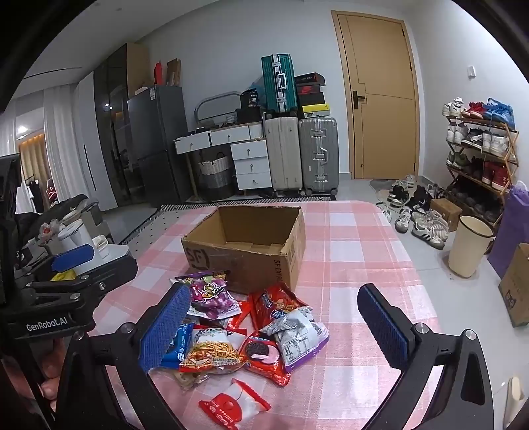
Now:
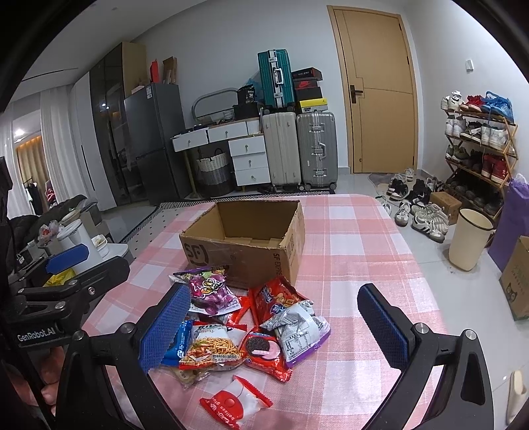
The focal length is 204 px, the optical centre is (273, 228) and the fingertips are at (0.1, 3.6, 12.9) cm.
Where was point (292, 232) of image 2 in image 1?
[293, 239]
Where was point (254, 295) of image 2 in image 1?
[254, 301]
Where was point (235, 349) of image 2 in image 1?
[235, 353]
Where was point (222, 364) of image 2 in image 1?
[222, 368]
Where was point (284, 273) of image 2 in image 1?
[284, 279]
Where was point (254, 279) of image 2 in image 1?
[254, 285]
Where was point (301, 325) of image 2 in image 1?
[300, 331]
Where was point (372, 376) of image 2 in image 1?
[369, 382]
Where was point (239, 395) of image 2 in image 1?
[238, 398]
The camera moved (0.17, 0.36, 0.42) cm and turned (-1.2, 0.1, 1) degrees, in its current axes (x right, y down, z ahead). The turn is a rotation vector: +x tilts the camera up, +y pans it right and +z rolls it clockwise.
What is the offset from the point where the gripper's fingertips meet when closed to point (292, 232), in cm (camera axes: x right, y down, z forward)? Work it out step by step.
Match in image 1: (293, 239)
Lens distortion: small
With the camera's turn undone = (293, 239) rotated by (1.2, -0.1, -1) degrees = (293, 234)
Parallax in y = 234 − 232 = 2 px, too small to triangulate
Depth ≈ 34.6 cm
Right of the camera = (x − centre x) × depth ÷ focal length = (292 − 273) × 34.6 ÷ 204 = 3.2 cm
Down from the camera = (y − centre y) × depth ÷ focal length = (232 − 228) × 34.6 ÷ 204 = 0.7 cm
Offset = (right, down, depth) − fingertips = (3.2, 0.7, 34.6) − (0.1, 3.6, 12.9) = (3.1, -2.9, 21.7) cm
Would the fingertips close on that exact spot? no
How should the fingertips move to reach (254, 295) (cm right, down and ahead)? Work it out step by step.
Match in image 1: (254, 301)
Lens distortion: small
With the camera's turn undone = (254, 301) rotated by (1.2, -0.1, -1) degrees = (255, 297)
Parallax in y = 297 − 295 = 2 px, too small to triangulate
Depth ≈ 33.8 cm
Right of the camera ≈ -3.4 cm
Down from the camera ≈ 11.6 cm
Offset = (right, down, depth) − fingertips = (-3.4, 11.6, 33.8) − (0.1, 3.6, 12.9) = (-3.5, 8.0, 20.9) cm
Would the fingertips close on that exact spot? no
